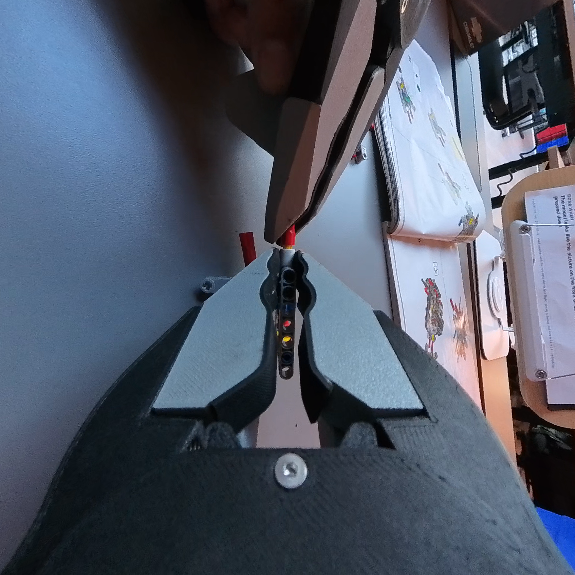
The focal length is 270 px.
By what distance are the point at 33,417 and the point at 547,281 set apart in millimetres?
505

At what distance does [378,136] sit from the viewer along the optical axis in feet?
0.871

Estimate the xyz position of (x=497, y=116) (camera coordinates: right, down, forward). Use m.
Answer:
(1.489, -1.220, 1.902)

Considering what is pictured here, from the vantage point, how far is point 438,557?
0.041 m

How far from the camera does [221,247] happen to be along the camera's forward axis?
0.155 meters

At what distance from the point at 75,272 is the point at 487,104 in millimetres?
2633

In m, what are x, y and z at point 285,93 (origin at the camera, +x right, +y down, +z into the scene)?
(-0.001, -0.081, 0.112)

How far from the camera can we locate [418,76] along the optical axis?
34.7cm

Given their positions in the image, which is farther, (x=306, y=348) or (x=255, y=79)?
(x=255, y=79)

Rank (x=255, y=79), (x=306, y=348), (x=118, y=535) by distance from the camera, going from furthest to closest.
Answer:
(x=255, y=79), (x=306, y=348), (x=118, y=535)

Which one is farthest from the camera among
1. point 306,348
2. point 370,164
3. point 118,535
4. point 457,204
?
point 457,204

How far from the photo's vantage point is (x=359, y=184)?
249 mm

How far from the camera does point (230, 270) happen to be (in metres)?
0.158

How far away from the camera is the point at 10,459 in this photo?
96mm

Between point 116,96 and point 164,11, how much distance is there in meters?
0.062

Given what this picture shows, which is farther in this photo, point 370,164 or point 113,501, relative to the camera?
point 370,164

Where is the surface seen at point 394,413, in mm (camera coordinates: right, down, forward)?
(25, 29, 64)

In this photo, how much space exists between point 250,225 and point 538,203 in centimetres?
40.8

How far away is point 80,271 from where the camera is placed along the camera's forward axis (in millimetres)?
113

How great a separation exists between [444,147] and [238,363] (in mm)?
416

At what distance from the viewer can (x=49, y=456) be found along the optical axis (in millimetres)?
103

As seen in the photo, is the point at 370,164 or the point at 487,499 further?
the point at 370,164

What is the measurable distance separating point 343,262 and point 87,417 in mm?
185
